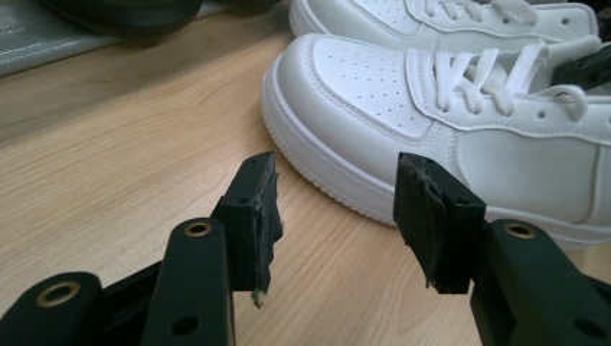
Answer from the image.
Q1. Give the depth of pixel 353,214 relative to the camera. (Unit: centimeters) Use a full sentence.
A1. From the viewpoint of this photo, pixel 353,214 is 19.5 centimeters away.

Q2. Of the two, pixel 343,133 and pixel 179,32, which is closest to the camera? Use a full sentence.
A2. Between pixel 343,133 and pixel 179,32, the one closer to the camera is pixel 343,133.

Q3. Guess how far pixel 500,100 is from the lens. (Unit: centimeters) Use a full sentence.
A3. The photo places pixel 500,100 at a depth of 15.9 centimeters.

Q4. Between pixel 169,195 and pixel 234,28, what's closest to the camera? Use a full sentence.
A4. Of pixel 234,28 and pixel 169,195, the one nearer the lens is pixel 169,195.

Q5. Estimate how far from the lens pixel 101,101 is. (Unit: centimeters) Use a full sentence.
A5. Pixel 101,101 has a depth from the camera of 17.5 centimeters.

